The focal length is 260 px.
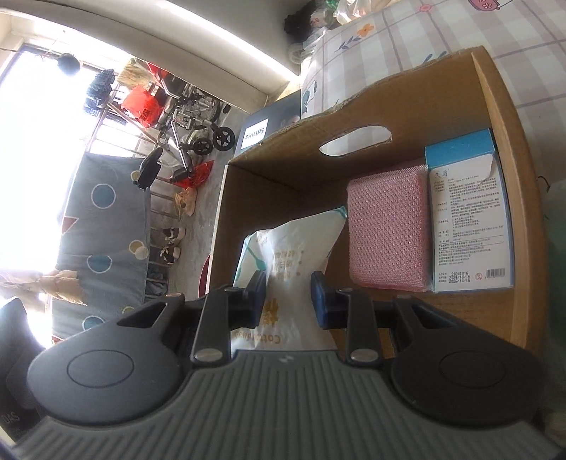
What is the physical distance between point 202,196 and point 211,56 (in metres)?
1.124

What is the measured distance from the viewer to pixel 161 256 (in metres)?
2.227

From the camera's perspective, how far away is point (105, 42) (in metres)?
0.975

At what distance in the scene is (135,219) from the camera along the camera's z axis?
83.51 inches

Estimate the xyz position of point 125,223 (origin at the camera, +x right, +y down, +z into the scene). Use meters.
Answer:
(-1.434, 0.072, 2.050)

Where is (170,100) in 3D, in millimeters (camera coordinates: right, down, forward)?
(-848, -838, 1680)

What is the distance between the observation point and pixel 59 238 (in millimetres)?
1642

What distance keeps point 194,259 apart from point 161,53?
4.827 feet

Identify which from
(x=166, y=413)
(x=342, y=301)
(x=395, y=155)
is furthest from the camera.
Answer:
(x=395, y=155)

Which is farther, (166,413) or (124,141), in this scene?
(124,141)

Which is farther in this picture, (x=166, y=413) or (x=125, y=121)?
(x=125, y=121)

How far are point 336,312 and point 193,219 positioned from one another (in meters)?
2.176

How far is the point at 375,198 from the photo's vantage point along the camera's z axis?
10.11 inches

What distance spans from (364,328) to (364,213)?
0.207 meters

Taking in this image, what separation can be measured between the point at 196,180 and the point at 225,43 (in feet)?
3.832

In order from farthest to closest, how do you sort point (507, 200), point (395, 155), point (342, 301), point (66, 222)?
point (66, 222)
point (395, 155)
point (507, 200)
point (342, 301)

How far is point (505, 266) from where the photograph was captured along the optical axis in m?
0.151

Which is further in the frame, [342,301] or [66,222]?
[66,222]

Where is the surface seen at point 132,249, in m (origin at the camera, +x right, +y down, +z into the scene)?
(-1.372, 0.303, 2.076)

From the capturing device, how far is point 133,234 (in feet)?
6.875

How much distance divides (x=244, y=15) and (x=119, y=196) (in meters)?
1.795

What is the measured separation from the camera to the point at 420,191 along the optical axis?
0.732 ft

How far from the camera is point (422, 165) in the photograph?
0.233 metres
